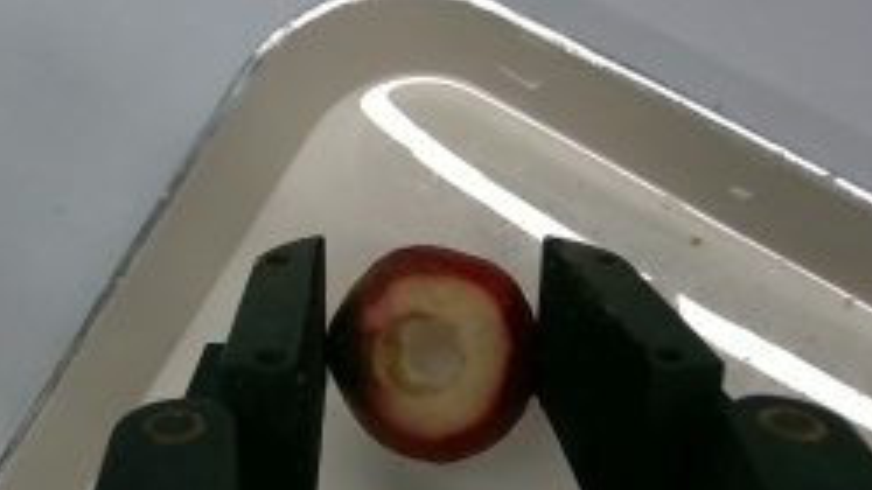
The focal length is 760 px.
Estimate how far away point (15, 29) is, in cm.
15.7
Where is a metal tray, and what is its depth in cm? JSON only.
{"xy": [421, 124], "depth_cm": 12.9}
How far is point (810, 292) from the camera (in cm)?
11.0
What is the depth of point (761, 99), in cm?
11.7
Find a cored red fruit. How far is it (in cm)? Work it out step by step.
Location: (432, 323)
Edge pixels: (432, 246), (432, 460)
Size in the image = 460 - 246 = 214 px
Actual size ≈ 2.4 cm
Depth = focal length × actual size / size in the image = 760 × 2.4 / 214 = 8.5 cm
